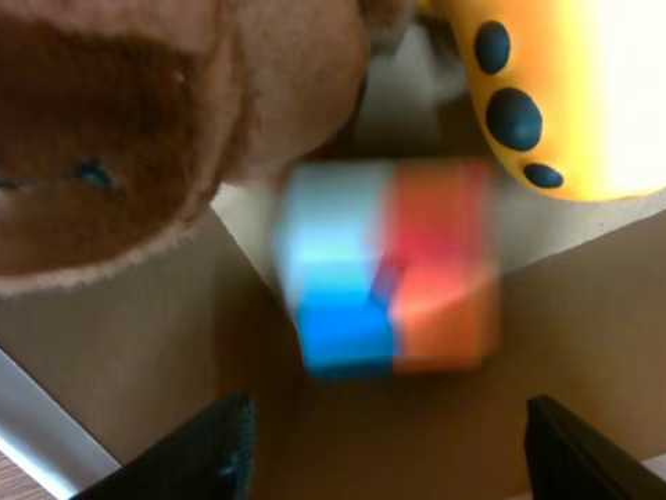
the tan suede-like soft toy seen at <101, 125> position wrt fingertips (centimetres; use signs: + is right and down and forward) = [-3.6, -6.2, -1.3]
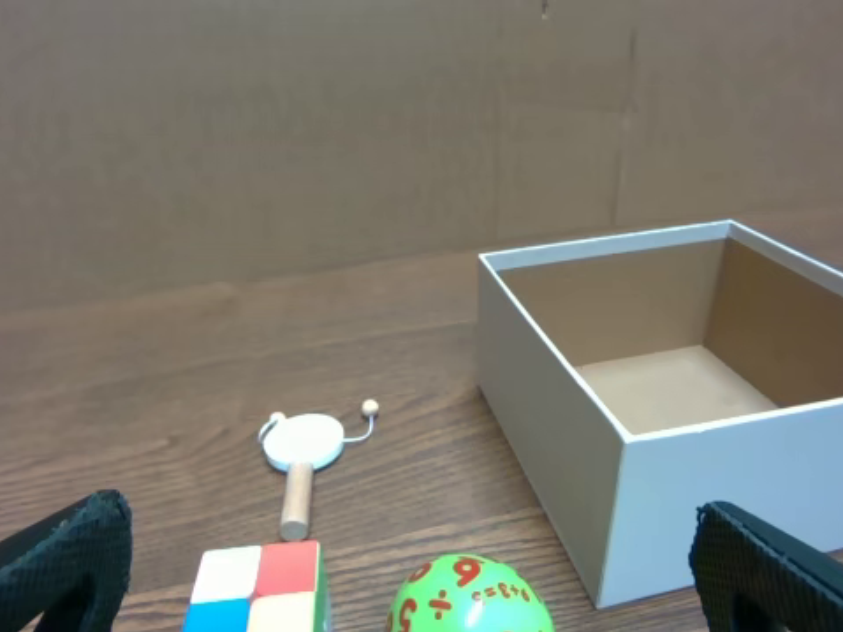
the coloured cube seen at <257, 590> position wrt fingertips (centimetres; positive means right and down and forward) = [-6.3, 12.4, 8.4]
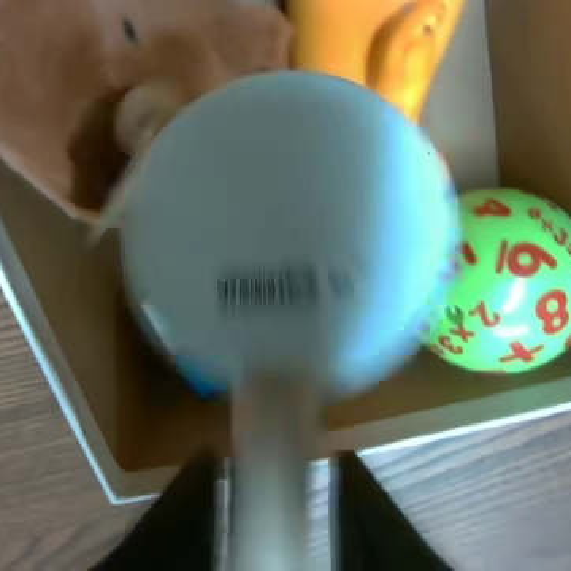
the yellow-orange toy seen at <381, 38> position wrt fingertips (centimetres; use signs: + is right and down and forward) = [3.1, -7.2, 10.0]
